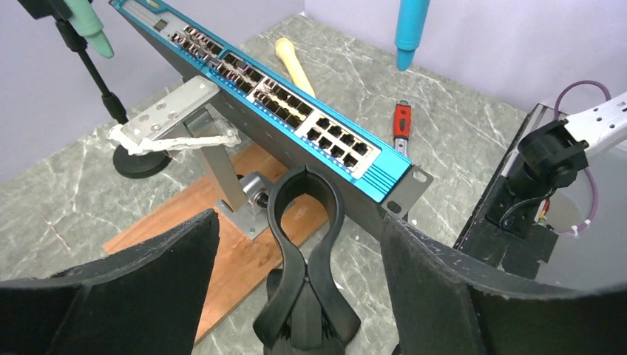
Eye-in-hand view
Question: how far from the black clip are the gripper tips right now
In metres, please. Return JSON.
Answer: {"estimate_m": 0.05}

